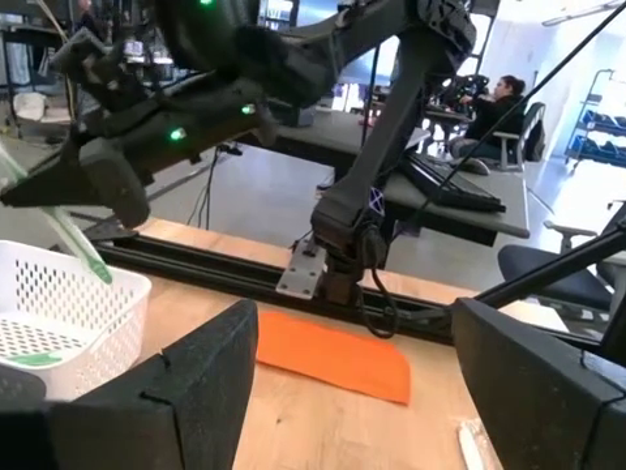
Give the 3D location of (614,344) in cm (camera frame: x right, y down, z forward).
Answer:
(37.5, 13.5, 51.7)

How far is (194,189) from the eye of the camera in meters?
3.363

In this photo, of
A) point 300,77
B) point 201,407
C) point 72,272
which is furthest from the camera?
point 72,272

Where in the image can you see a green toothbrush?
[39,358]

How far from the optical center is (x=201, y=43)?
11.62 inches

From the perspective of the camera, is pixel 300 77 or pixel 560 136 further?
pixel 560 136

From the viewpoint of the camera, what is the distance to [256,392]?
0.419 m

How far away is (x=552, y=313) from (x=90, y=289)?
25.75 inches

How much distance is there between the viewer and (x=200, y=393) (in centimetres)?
6.8

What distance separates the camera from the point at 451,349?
0.541 metres

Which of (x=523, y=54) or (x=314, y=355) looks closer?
(x=314, y=355)

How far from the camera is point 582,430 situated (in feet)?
0.201

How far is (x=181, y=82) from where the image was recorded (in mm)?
319

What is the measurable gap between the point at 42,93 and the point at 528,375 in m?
5.155

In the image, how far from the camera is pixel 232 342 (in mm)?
83

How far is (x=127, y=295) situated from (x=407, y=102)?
379 millimetres

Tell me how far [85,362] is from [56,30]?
4.278m

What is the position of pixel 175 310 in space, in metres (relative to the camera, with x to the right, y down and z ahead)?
(-0.170, 0.093, 0.521)
